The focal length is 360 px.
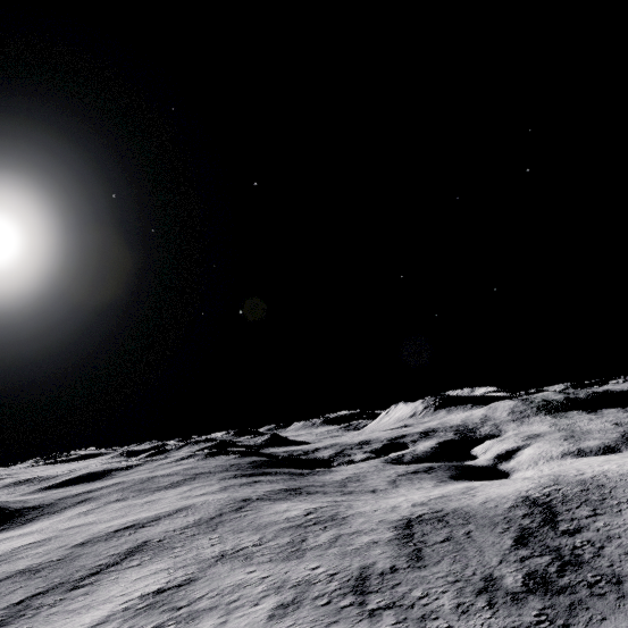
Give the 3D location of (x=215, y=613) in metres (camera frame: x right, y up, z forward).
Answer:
(-9.11, -28.29, 32.60)

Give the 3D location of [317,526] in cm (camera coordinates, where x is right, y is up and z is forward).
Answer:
(61, -3276, 5316)

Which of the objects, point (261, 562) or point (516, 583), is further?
point (261, 562)

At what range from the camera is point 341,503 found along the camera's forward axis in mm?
70612

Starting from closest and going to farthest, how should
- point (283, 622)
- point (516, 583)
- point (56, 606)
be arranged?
point (283, 622), point (516, 583), point (56, 606)

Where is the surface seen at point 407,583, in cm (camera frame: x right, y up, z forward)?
(890, -2602, 3298)

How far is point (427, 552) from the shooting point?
39005 millimetres

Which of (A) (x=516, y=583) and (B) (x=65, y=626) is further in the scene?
(B) (x=65, y=626)

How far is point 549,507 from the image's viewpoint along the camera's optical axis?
47499mm

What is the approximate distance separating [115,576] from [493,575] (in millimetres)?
47797

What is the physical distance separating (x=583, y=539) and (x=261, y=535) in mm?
41273

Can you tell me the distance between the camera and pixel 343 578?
35.5 metres

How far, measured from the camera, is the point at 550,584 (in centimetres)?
2991

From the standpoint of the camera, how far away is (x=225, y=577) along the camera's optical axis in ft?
134

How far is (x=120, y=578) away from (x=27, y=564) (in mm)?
26587

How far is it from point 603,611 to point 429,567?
14.6m

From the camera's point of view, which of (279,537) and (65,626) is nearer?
(65,626)

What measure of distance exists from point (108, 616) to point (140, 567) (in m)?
13.2

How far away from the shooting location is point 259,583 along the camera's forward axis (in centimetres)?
3759

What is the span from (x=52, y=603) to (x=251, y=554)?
950 inches

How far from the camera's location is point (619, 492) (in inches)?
1921

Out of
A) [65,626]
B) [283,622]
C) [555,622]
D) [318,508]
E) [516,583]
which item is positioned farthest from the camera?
[318,508]

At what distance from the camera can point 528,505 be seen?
1928 inches
